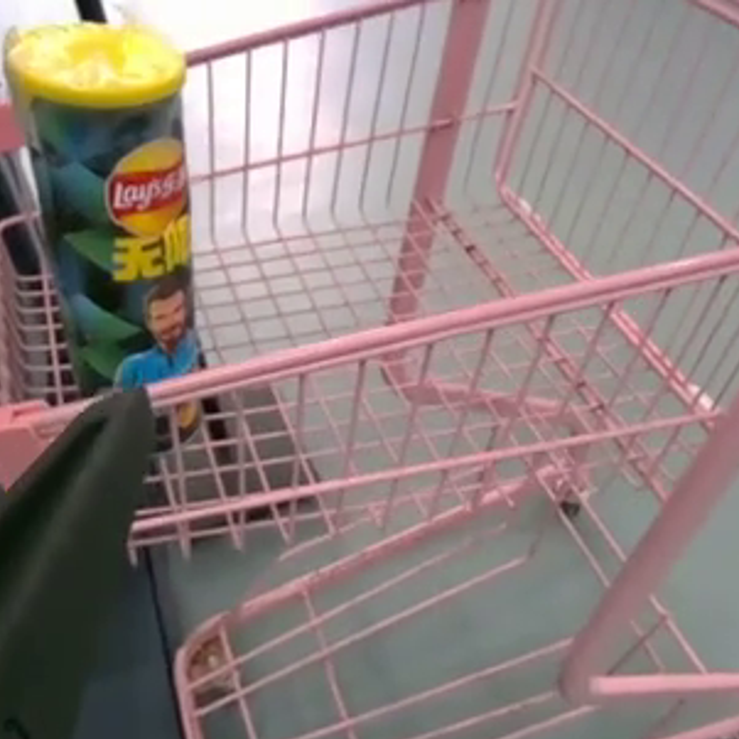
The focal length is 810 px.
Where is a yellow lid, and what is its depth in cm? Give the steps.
Location: (89, 65)
Edge pixels: (8, 65), (182, 65)
Size in pixels = 182 - 8 = 174 px
Physical size ~ 6.5 cm
Distance from the camera = focal length * physical size / size in pixels = 810 * 6.5 / 174 = 30.3 cm
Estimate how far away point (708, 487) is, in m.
0.46
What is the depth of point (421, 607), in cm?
105.1
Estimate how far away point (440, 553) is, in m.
1.10
